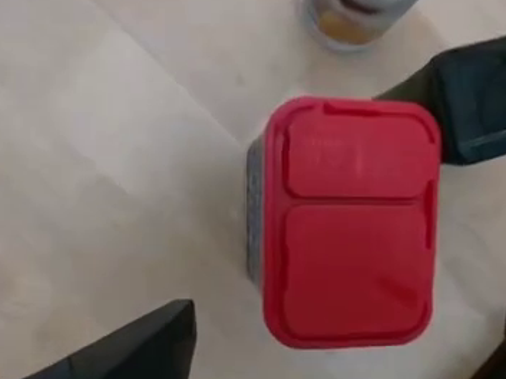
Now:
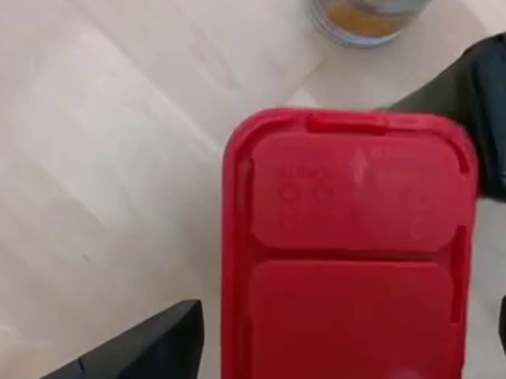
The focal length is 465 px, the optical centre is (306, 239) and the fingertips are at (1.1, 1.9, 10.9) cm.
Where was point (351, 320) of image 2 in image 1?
[358, 246]
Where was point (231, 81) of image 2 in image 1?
[238, 77]
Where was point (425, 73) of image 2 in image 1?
[396, 74]
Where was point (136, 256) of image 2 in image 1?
[158, 222]
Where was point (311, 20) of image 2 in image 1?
[306, 30]
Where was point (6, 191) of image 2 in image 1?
[46, 169]
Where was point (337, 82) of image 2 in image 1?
[324, 80]
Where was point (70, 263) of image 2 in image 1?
[101, 229]
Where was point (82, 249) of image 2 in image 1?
[111, 216]
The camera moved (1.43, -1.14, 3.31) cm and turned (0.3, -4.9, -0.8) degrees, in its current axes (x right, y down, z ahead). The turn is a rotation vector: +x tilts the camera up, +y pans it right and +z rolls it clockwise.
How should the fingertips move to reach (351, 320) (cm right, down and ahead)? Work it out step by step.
Same point in image 1: (358, 246)
Lens distortion: small
Without the rotation = (358, 246) rotated by (-0.3, 4.9, 0.8) degrees = (399, 250)
Parallax in y = 250 - 320 = -70 px
Pixels from centre = 250 - 239 = 11 px
Depth = (focal length * move down - pixels from centre * move ahead) / parallax = (465 * (-1.14) - 11 * 3.31) / (-70) = (-530.1 - 36.41) / (-70) = -566.51 / (-70) = 8.1 cm
Right of the camera = (x - centre x) * depth / focal length = (351 - 306) * 8.1 / 465 = 0.8 cm
Down from the camera = (y - centre y) * depth / focal length = (320 - 239) * 8.1 / 465 = 1.4 cm
Offset = (right, down, depth) - fingertips = (0.8, 1.4, 8.1) - (1.1, 1.9, 10.9) = (-0.3, -0.5, -2.8) cm
Between the fingers? maybe
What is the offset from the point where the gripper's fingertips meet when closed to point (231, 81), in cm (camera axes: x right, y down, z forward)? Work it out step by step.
Same point in image 1: (238, 77)
Lens distortion: small
Without the rotation = (238, 77) rotated by (-0.3, 4.9, 0.8) degrees = (281, 80)
Parallax in x = 281 - 231 = 50 px
Pixels from centre = 281 - 306 = -25 px
Depth = (focal length * move right - pixels from centre * move ahead) / parallax = (465 * 1.43 - (-25) * 3.31) / 50 = (664.95 - (-82.75)) / 50 = 747.7 / 50 = 15.0 cm
Right of the camera = (x - centre x) * depth / focal length = (231 - 306) * 15.0 / 465 = -2.4 cm
Down from the camera = (y - centre y) * depth / focal length = (81 - 239) * 15.0 / 465 = -5.1 cm
Offset = (right, down, depth) - fingertips = (-2.4, -5.1, 15.0) - (1.1, 1.9, 10.9) = (-3.5, -7.0, 4.1) cm
Between the fingers? no
